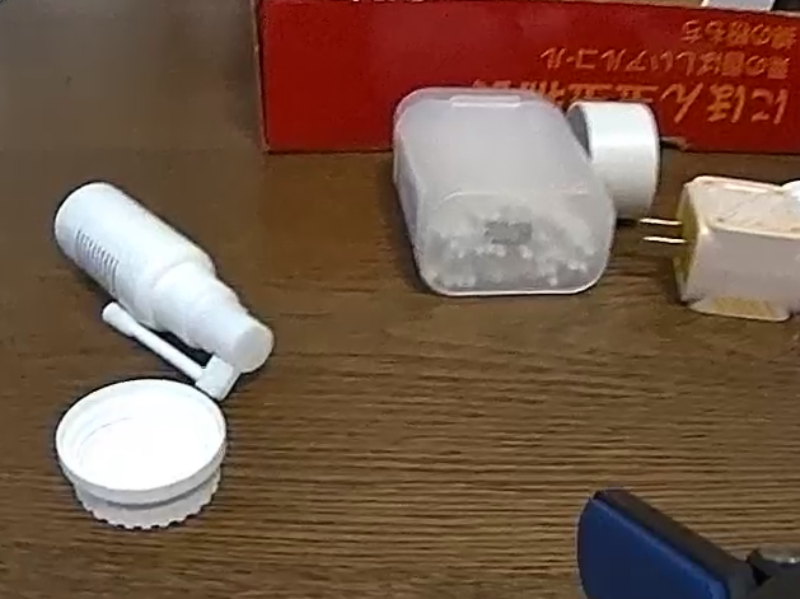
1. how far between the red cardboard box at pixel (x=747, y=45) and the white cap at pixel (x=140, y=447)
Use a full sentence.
The real-world distance between the red cardboard box at pixel (x=747, y=45) and the white cap at pixel (x=140, y=447) is approximately 32.0 cm.
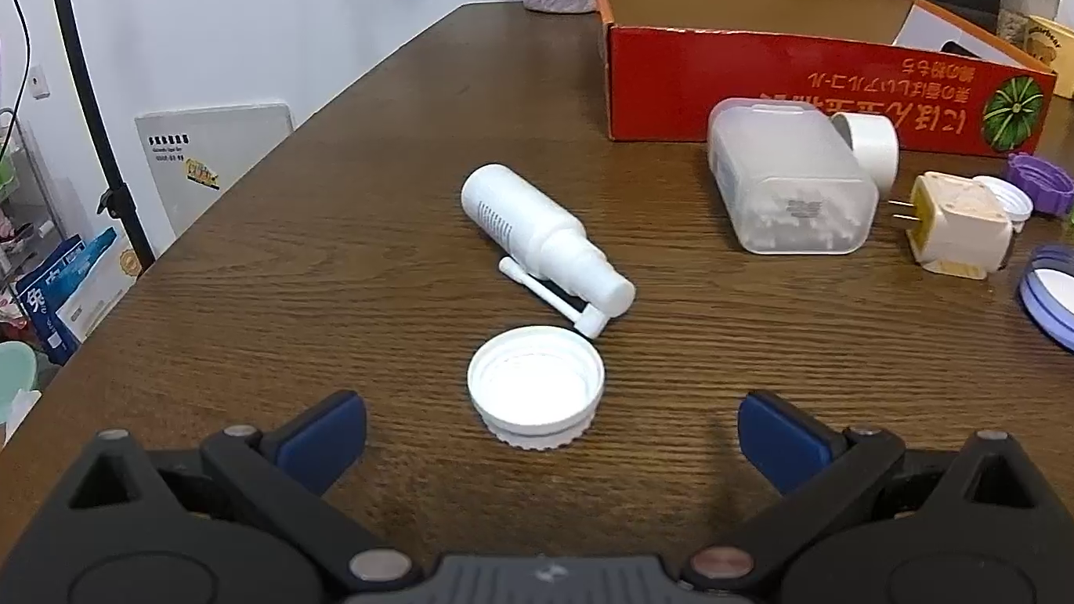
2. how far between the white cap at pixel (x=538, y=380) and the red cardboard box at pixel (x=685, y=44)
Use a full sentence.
The real-world distance between the white cap at pixel (x=538, y=380) and the red cardboard box at pixel (x=685, y=44) is approximately 21.5 cm.
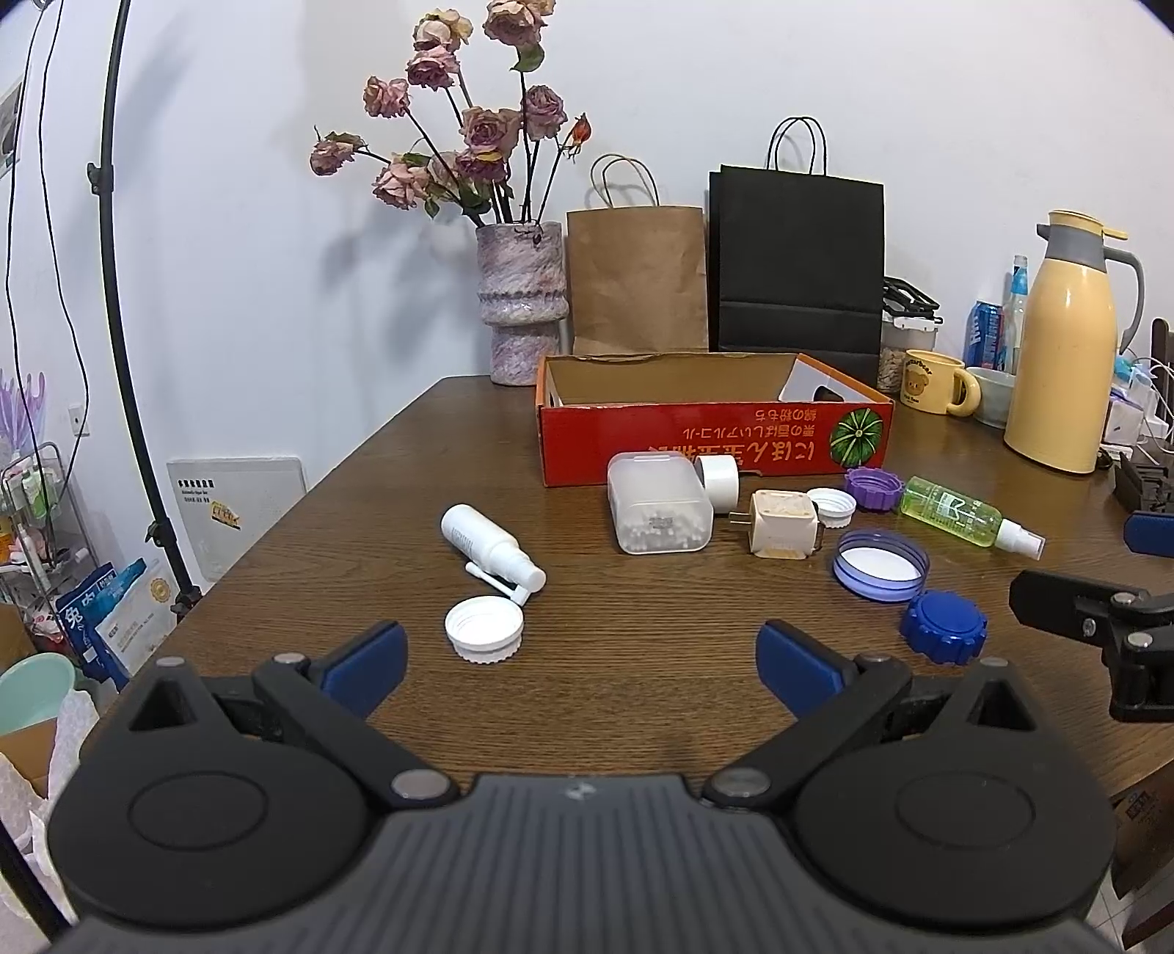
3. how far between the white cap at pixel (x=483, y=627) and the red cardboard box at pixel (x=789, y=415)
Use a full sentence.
The real-world distance between the white cap at pixel (x=483, y=627) and the red cardboard box at pixel (x=789, y=415) is approximately 32.0 cm.
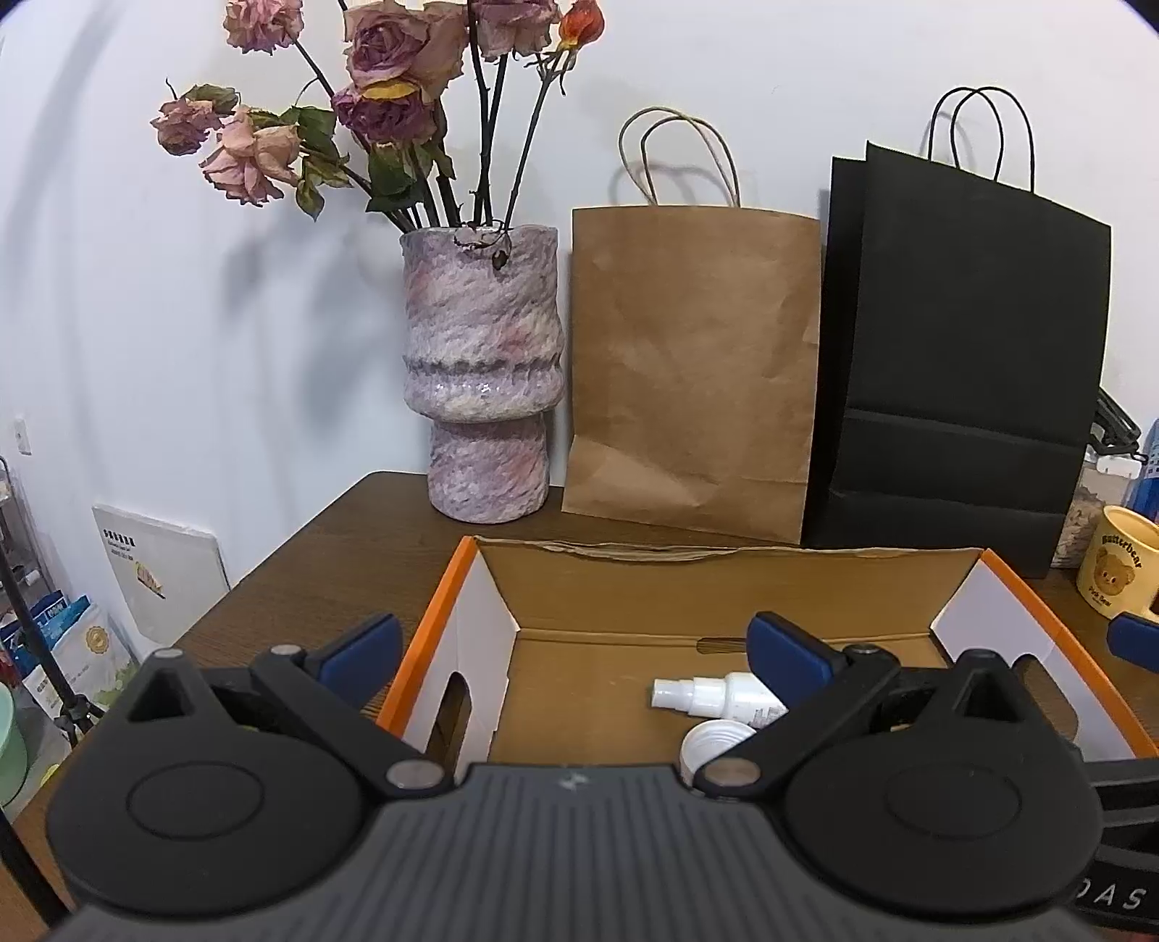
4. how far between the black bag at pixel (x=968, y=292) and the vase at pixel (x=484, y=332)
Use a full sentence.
The real-world distance between the black bag at pixel (x=968, y=292) and the vase at pixel (x=484, y=332) is approximately 36.7 cm.
